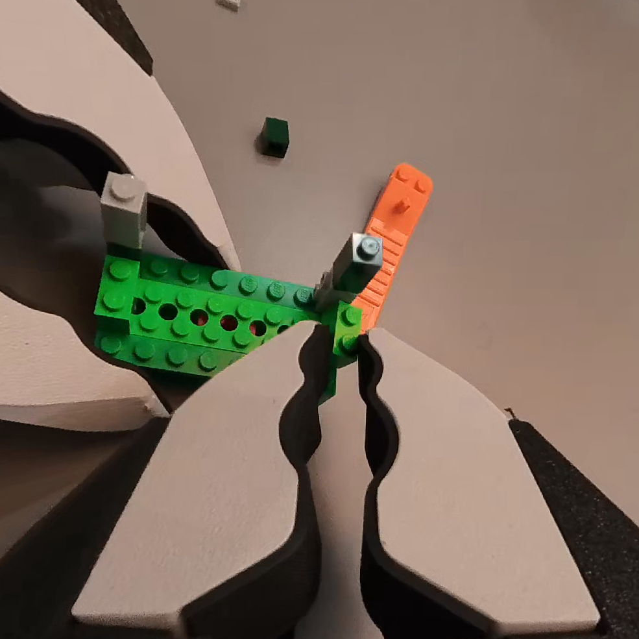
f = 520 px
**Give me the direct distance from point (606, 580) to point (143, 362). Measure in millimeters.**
112

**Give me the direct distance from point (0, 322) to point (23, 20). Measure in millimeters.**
56

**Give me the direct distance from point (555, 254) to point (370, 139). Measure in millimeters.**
92

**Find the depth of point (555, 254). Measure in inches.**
8.7

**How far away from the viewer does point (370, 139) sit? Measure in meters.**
0.214

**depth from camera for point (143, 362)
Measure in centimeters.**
13.6

